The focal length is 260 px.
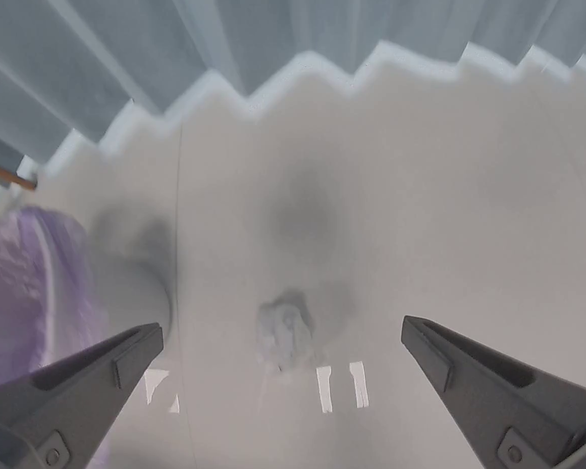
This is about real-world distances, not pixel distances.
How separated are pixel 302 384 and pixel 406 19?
63.8cm

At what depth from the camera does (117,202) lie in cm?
46.7

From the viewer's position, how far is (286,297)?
38.7 cm

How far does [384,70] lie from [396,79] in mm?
34

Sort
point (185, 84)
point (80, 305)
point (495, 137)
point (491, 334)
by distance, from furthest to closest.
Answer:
point (185, 84)
point (495, 137)
point (491, 334)
point (80, 305)

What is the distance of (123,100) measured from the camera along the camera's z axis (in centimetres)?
47.0

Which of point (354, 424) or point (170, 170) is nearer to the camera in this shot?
point (354, 424)

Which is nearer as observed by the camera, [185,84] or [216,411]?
[216,411]

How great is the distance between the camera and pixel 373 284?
37.5cm

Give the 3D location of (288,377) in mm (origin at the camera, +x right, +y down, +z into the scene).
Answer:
(-5, 208, 360)

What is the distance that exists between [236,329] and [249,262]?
0.10 meters

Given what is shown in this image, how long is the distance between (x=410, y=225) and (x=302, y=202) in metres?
0.17

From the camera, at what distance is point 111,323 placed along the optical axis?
231 millimetres

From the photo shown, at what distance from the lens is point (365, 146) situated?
42.6 cm

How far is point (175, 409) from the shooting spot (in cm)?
36.4

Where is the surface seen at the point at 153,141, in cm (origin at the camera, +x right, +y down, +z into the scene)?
(-30.1, -19.3, 49.3)

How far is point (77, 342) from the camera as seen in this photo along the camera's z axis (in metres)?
0.18

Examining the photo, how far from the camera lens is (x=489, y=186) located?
378mm

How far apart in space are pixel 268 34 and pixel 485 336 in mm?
592

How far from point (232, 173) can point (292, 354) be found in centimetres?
31.0

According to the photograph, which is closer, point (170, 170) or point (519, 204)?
point (519, 204)

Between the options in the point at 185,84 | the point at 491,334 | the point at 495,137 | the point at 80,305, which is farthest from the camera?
the point at 185,84

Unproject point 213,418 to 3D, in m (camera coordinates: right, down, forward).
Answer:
(-0.119, 0.289, 0.356)
